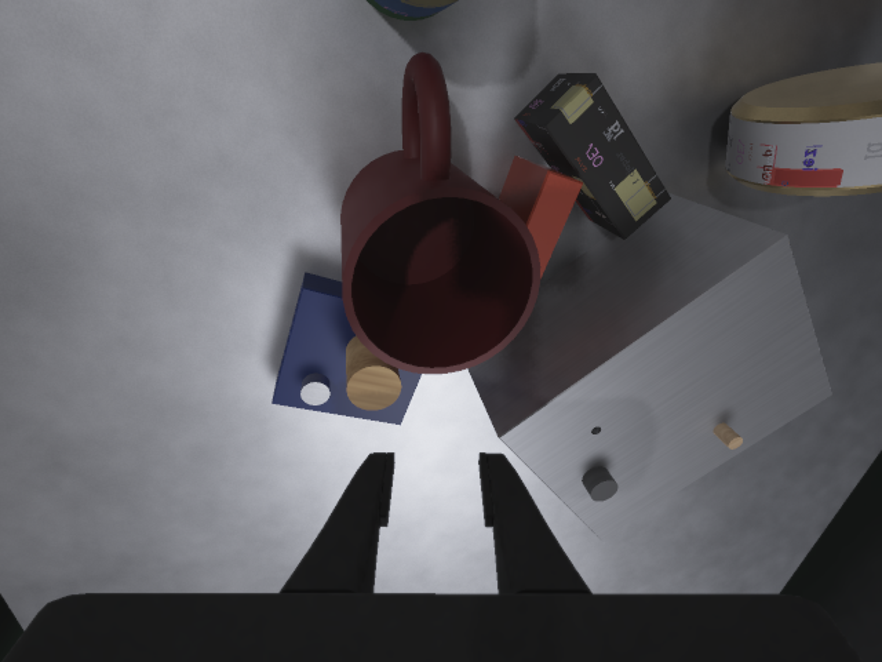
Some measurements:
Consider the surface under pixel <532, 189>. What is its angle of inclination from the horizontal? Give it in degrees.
approximately 89 deg

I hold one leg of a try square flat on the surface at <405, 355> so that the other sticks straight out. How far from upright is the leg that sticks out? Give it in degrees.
approximately 90 deg

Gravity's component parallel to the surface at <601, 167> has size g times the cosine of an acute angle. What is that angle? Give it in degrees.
approximately 90 deg

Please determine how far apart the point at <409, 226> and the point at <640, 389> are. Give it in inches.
approximately 5 in

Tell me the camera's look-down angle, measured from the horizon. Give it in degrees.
approximately 59 deg

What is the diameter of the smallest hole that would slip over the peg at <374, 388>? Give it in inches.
approximately 1 in

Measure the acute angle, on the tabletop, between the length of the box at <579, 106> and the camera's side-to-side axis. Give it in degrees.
approximately 47 deg

